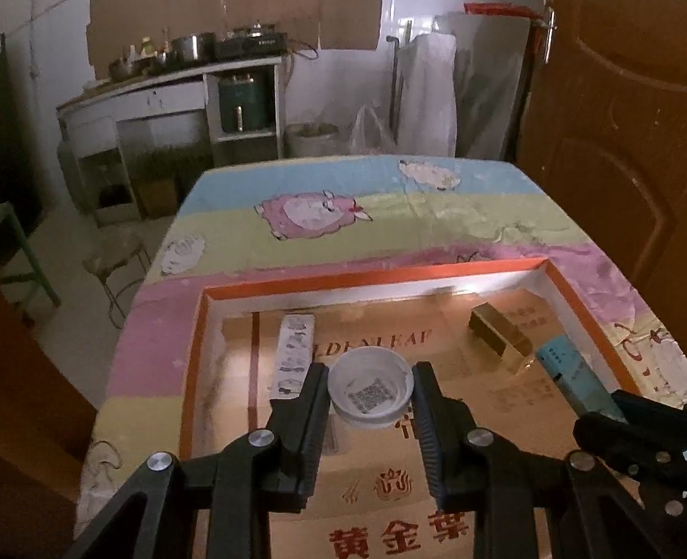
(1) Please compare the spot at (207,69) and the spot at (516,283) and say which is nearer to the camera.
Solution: the spot at (516,283)
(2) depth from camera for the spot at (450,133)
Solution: 128.8cm
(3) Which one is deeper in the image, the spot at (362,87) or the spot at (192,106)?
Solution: the spot at (362,87)
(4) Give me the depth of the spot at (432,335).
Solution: 25.2cm
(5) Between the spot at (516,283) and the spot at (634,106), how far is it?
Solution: 60.0cm
